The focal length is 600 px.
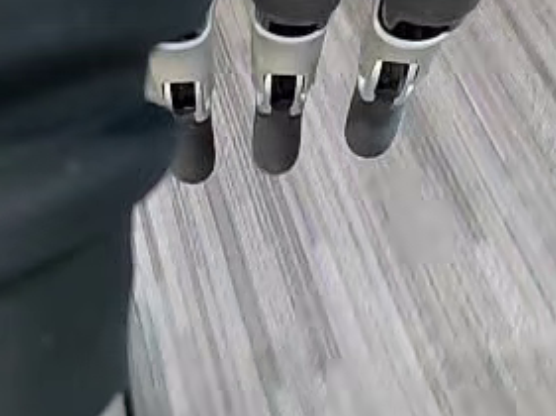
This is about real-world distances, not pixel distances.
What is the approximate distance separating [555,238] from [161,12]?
57.7cm

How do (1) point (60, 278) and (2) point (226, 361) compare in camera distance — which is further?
(2) point (226, 361)

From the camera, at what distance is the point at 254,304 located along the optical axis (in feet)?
2.398

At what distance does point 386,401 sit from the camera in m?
0.624

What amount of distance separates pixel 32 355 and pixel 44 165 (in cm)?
1.8

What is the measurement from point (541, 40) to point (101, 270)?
25.13 inches

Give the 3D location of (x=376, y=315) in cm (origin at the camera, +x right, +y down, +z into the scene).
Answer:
(10.4, 11.5, 64.6)

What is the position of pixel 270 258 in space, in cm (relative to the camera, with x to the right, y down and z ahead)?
(-1.2, 6.2, 73.2)

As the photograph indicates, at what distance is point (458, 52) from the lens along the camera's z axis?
2.136 ft

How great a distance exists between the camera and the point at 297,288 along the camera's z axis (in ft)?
2.312

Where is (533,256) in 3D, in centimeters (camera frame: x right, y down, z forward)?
(23.8, 4.5, 57.5)

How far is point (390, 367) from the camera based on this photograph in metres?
0.628

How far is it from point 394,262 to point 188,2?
0.604 meters

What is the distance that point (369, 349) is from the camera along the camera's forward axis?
645 mm

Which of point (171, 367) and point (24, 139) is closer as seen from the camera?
point (24, 139)

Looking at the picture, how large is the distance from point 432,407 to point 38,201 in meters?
0.606

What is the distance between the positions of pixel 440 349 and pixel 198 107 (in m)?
0.517

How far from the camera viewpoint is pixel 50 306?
0.056 metres

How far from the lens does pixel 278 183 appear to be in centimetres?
74.5

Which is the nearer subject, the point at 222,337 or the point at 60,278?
the point at 60,278

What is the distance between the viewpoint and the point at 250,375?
0.716m
